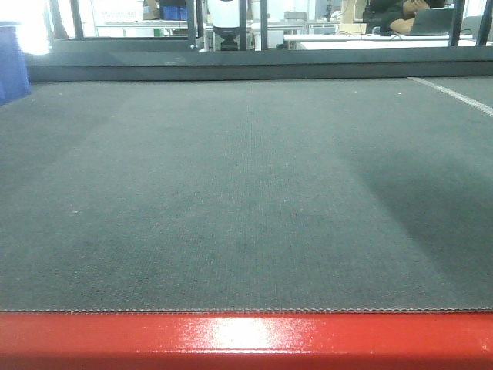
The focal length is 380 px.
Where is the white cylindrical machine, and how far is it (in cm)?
(225, 15), 290.4 cm
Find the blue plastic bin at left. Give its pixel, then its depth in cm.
(15, 82), 87.4 cm
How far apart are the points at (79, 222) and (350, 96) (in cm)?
71.1
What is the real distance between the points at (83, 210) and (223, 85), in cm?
74.3
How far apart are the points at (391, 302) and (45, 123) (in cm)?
71.5
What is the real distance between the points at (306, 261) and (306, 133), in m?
0.369
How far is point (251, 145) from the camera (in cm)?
60.4
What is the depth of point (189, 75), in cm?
107.3
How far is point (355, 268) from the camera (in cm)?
29.8
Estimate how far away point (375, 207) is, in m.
0.390
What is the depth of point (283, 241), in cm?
33.6
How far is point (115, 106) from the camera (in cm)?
83.7
